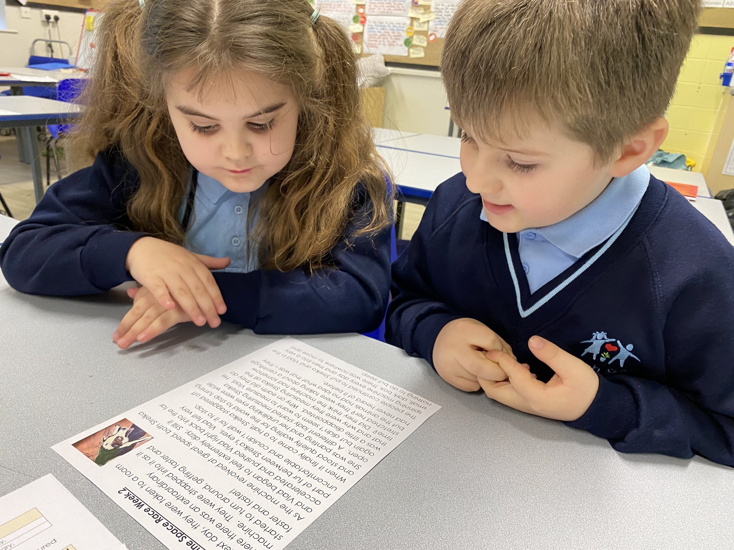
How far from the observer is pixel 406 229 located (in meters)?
3.28

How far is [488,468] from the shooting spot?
20.2 inches

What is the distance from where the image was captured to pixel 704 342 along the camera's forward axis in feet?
1.98

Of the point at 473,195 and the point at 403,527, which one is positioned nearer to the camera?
the point at 403,527

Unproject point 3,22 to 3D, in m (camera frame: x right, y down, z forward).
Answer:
(-1.42, -0.98, 2.05)

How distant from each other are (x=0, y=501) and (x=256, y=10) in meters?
0.62

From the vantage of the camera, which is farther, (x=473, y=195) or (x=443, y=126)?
(x=443, y=126)

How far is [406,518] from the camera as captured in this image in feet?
1.46

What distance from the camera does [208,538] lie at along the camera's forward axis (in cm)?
41

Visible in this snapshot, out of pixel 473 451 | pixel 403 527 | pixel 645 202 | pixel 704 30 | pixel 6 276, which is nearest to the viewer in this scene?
pixel 403 527

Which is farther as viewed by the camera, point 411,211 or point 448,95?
point 411,211

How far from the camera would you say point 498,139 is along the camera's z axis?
55 cm

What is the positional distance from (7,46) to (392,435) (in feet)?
17.3

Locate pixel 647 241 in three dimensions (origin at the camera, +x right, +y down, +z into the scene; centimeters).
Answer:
(34, -4, 63)

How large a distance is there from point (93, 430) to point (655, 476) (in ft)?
1.84

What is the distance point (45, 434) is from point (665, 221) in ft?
2.37

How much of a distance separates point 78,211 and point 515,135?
710 mm

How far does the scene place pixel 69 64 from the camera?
405 centimetres

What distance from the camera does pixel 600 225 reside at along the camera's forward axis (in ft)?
2.10

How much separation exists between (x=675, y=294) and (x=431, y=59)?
351 cm

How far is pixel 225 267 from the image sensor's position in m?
0.85

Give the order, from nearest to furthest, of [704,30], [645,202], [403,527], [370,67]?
1. [403,527]
2. [645,202]
3. [370,67]
4. [704,30]

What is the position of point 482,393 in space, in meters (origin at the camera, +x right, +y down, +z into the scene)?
(0.14, 0.15, 0.64)
